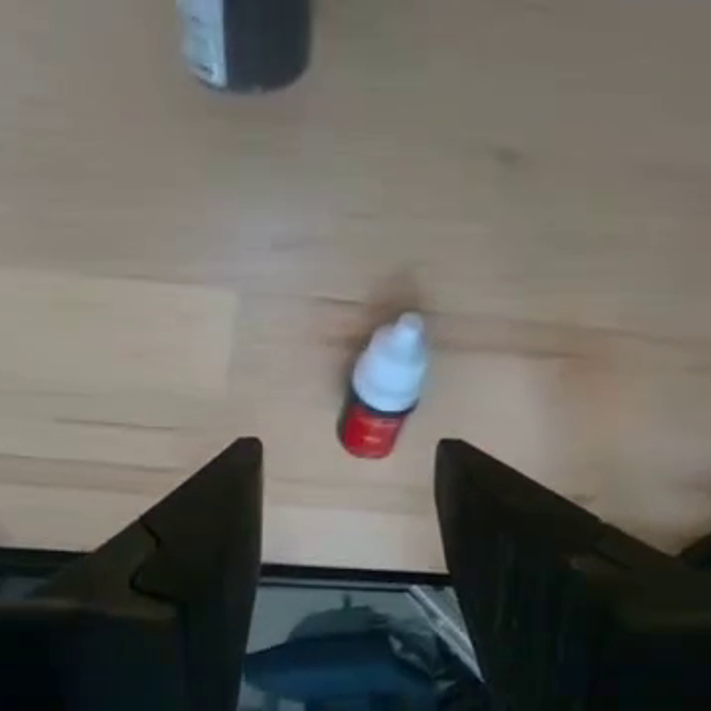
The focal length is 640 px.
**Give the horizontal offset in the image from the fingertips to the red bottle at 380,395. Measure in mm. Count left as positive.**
-9

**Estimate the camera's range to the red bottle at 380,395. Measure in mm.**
158

